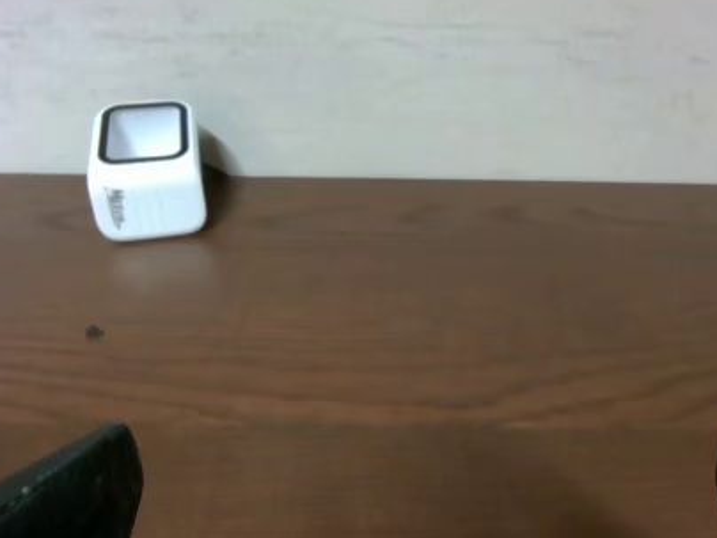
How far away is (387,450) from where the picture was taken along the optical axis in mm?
303

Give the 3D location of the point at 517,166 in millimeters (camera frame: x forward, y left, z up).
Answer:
(586, -167, 107)

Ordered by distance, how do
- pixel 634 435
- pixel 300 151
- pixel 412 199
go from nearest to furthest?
pixel 634 435, pixel 412 199, pixel 300 151

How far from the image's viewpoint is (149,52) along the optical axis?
56.6 centimetres

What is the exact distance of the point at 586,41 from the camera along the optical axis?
51.4 centimetres

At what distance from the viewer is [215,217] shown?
1.791 feet

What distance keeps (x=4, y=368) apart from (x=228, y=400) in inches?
5.82

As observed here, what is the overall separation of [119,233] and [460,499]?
0.363m

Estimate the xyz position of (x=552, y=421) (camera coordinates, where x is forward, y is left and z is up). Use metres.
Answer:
(0.312, -0.109, -0.085)

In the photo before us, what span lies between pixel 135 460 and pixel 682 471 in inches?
10.98

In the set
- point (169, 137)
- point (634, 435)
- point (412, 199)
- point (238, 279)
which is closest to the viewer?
point (634, 435)

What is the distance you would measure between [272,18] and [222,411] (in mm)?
370

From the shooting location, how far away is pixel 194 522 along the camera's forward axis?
0.275 meters

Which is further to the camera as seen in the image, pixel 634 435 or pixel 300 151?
pixel 300 151

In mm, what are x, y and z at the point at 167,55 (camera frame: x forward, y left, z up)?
(566, 179, 203)

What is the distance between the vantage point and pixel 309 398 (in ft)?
1.113

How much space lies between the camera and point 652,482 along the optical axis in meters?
0.273

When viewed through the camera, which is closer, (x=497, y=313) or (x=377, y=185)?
(x=497, y=313)

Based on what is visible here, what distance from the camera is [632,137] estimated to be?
0.557 metres

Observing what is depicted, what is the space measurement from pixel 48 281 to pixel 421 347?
0.293m

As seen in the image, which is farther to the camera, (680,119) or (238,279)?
(680,119)

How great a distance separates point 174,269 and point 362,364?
7.55 inches

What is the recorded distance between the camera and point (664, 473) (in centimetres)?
27.7
